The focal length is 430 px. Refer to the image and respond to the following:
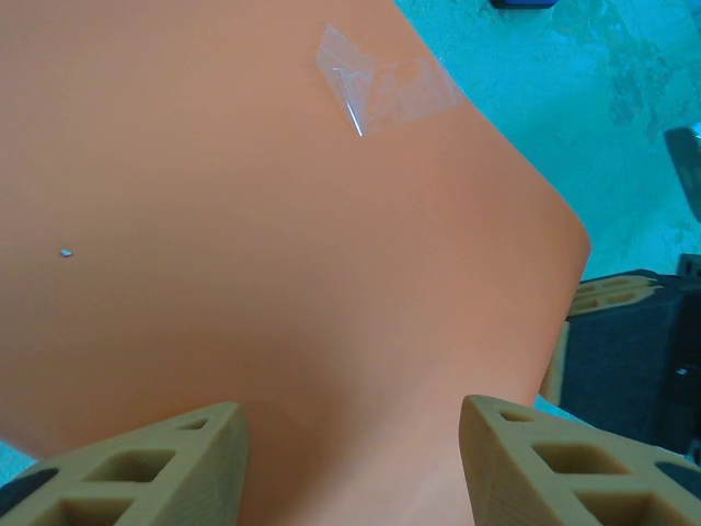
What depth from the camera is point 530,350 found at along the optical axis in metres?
0.141

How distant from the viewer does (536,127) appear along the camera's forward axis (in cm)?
27.9

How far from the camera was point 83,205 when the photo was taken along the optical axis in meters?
0.084

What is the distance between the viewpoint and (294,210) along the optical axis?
10.5 centimetres

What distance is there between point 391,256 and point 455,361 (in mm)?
37

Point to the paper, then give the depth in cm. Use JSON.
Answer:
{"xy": [275, 241], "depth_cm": 10.2}

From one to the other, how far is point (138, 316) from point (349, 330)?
0.050m

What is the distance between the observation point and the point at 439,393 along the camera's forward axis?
12.1cm

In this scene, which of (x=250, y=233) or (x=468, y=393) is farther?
(x=468, y=393)

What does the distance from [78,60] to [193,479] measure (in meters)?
0.083

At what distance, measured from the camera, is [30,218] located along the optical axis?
80 millimetres

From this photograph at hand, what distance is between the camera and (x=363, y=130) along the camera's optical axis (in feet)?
0.383

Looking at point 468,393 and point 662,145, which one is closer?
point 468,393

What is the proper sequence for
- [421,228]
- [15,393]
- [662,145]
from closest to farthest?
[15,393], [421,228], [662,145]

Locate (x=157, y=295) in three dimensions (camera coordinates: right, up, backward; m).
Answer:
(-0.040, -0.007, -0.089)

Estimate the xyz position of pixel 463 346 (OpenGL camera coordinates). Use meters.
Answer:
(0.035, -0.026, -0.127)

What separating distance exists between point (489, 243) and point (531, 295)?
0.084ft

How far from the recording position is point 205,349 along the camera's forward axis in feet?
0.304
